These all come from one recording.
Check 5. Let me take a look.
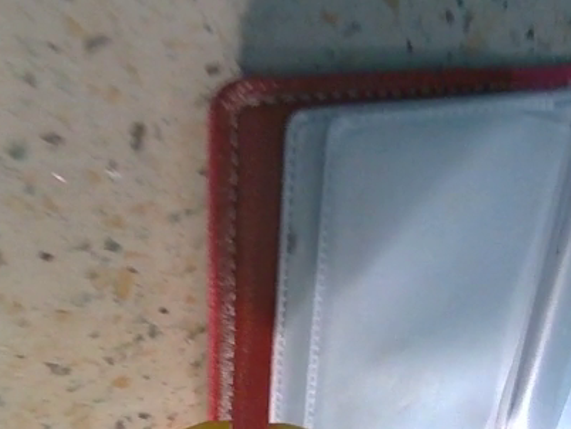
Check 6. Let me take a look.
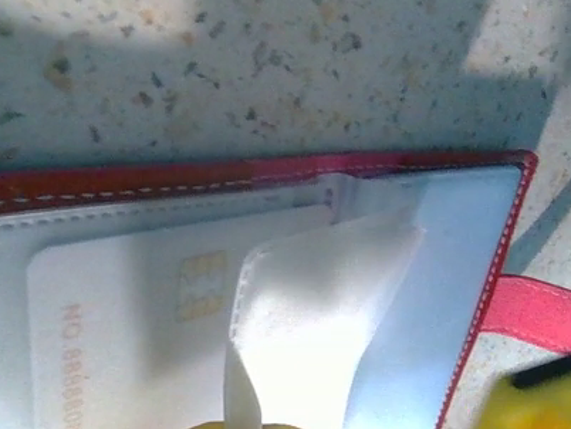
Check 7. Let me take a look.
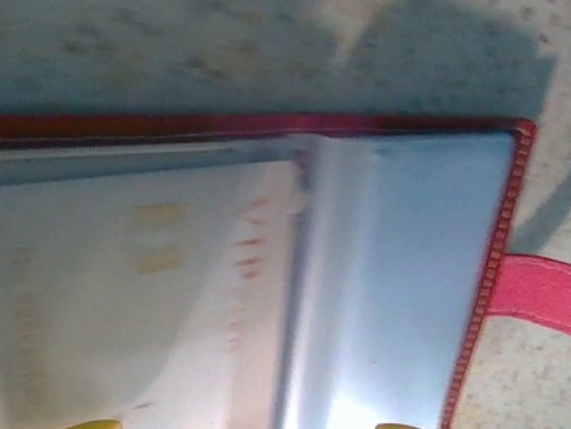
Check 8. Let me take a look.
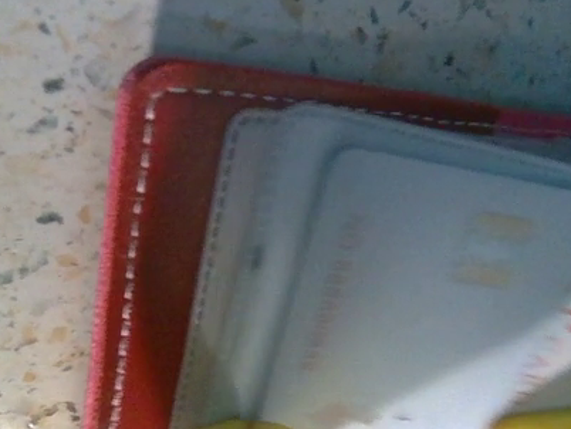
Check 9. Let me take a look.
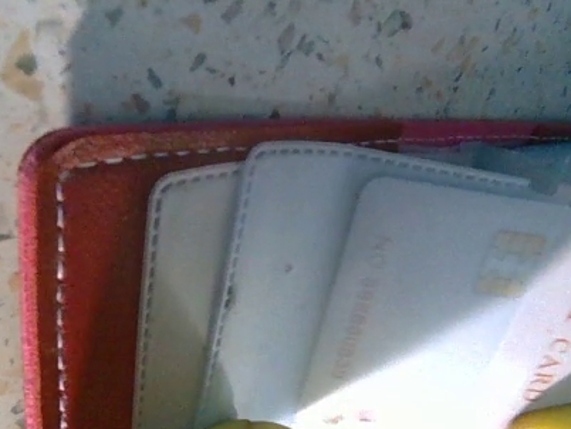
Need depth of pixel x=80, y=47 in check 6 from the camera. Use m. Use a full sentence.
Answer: Pixel x=80, y=47 in check 6 is at a depth of 0.071 m.
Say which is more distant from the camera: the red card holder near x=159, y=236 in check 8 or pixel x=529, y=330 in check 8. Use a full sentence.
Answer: Comparing pixel x=529, y=330 in check 8 and the red card holder near x=159, y=236 in check 8, the more distant object is pixel x=529, y=330 in check 8.
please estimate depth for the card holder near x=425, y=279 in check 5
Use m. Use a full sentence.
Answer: The range from the camera to the card holder near x=425, y=279 in check 5 is 0.106 m.
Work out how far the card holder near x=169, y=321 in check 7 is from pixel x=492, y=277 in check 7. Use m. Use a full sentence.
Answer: The distance separating the card holder near x=169, y=321 in check 7 and pixel x=492, y=277 in check 7 is roughly 0.106 m.
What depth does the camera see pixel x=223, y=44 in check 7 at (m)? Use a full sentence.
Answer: Pixel x=223, y=44 in check 7 lies at roughly 0.095 m from the camera.
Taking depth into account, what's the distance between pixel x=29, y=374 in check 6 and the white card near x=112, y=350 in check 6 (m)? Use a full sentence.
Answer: Taking depth into account, pixel x=29, y=374 in check 6 and the white card near x=112, y=350 in check 6 are 0.012 m apart.
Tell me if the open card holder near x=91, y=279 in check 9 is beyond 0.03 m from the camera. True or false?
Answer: true
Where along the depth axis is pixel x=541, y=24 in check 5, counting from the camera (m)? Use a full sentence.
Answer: Relative to the camera, pixel x=541, y=24 in check 5 sits at a depth of 0.110 m.
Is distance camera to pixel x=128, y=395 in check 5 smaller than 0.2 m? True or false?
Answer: true
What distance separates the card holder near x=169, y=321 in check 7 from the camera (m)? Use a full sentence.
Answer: The photo places the card holder near x=169, y=321 in check 7 at a depth of 0.093 m.
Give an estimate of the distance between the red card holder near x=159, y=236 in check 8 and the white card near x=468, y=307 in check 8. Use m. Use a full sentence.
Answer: Going straight from the red card holder near x=159, y=236 in check 8 to the white card near x=468, y=307 in check 8 covers 0.049 m.
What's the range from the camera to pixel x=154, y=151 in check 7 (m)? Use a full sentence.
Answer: The distance from the camera to pixel x=154, y=151 in check 7 is 0.086 m.
